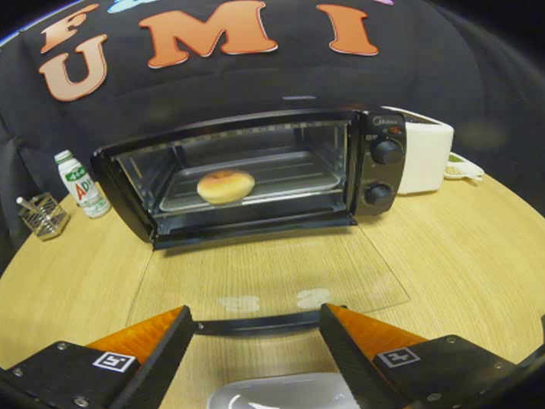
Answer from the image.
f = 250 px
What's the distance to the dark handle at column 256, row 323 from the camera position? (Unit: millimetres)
209

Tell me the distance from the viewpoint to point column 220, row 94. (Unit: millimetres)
661

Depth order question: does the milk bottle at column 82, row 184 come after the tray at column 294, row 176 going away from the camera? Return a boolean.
true

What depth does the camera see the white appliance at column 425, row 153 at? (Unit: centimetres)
31.8

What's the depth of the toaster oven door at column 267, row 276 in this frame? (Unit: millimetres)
275

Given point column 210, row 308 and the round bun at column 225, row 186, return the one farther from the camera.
round bun at column 225, row 186

